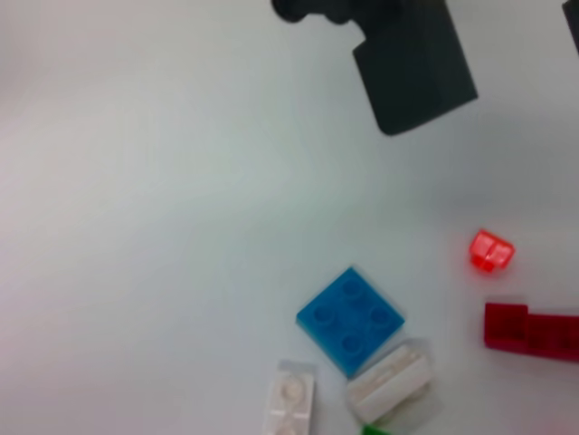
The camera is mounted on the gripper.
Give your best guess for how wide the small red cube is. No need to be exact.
17mm

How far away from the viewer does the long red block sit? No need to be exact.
215mm

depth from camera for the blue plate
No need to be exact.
217mm

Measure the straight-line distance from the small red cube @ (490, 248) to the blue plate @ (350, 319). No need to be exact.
66mm

